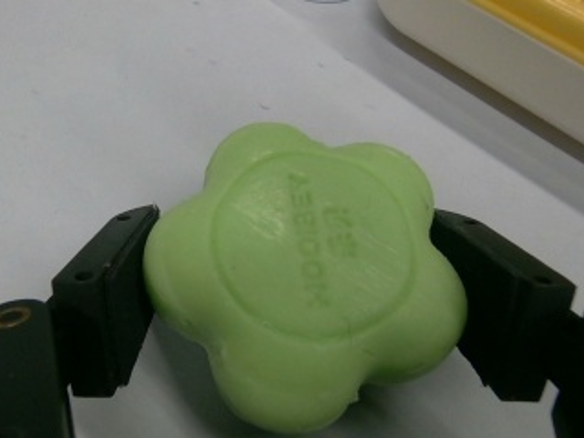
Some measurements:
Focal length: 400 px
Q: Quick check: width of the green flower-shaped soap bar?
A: 5.1 centimeters
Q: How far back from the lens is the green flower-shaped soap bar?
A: 7.2 centimeters
